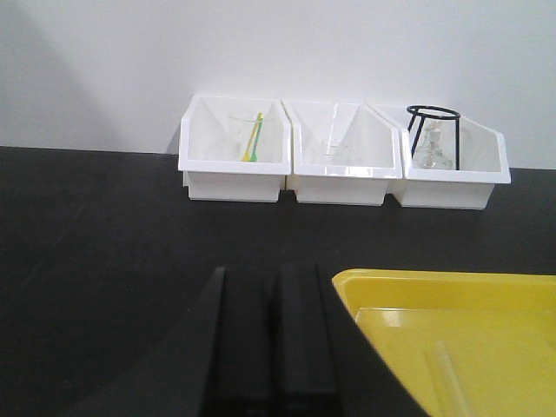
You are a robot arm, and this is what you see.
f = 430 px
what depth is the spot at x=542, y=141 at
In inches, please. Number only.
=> 34.2
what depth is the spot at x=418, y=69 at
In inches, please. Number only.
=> 31.3
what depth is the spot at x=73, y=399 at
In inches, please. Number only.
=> 12.3
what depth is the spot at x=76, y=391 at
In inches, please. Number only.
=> 12.5
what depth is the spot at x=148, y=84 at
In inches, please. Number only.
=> 30.4
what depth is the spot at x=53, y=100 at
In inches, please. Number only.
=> 30.3
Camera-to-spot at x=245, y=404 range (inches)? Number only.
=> 2.8
